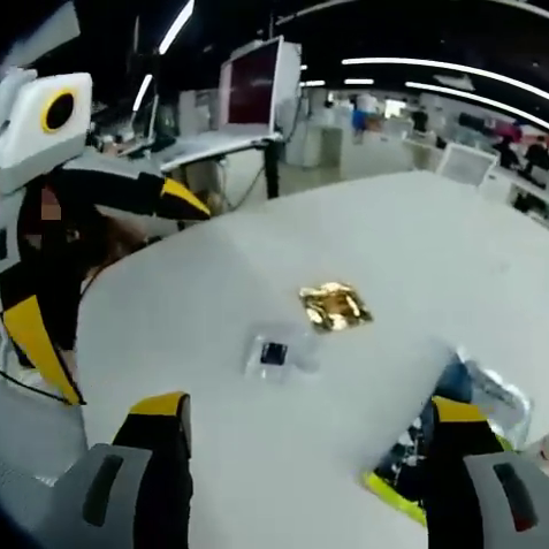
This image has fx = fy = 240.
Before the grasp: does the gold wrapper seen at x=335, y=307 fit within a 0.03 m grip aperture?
no
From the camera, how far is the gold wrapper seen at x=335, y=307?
0.254 m
